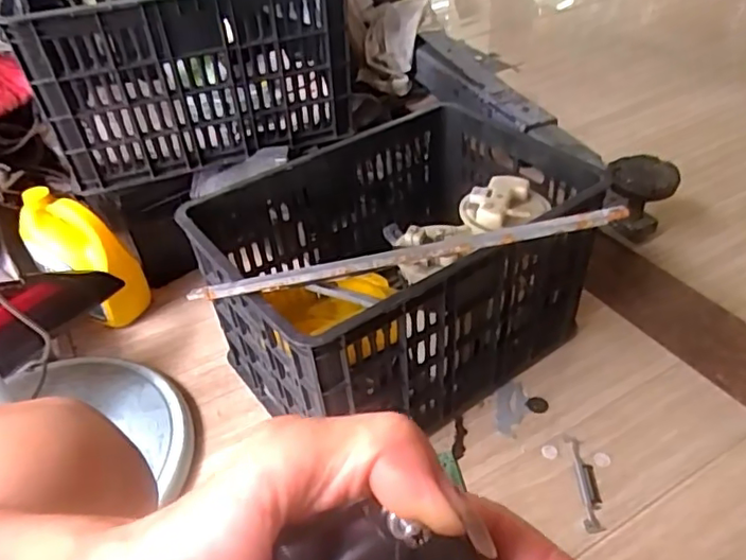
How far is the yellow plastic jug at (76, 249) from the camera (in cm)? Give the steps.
Opposite edges: (21, 195), (148, 308)
Physical span ~ 28.1 cm
Span in pixels = sqrt((148 - 21)**2 + (308 - 195)**2) = 170 px
Focal length ~ 620 px
Depth = focal length * physical span / span in pixels = 620 * 28.1 / 170 = 102.5 cm
